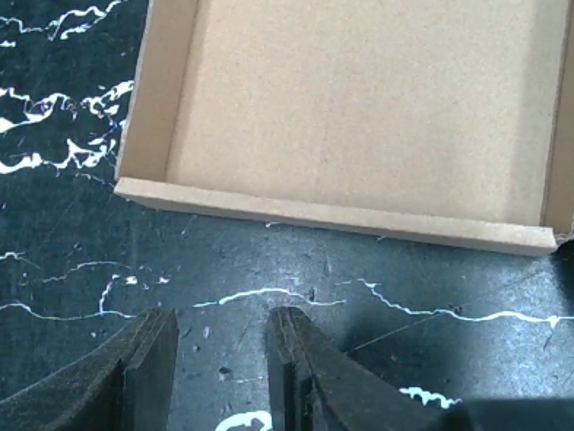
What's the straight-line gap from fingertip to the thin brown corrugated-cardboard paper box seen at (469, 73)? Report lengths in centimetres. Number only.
11.4
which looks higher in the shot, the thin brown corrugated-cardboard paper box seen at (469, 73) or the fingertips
the thin brown corrugated-cardboard paper box seen at (469, 73)
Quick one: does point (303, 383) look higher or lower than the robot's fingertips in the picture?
lower
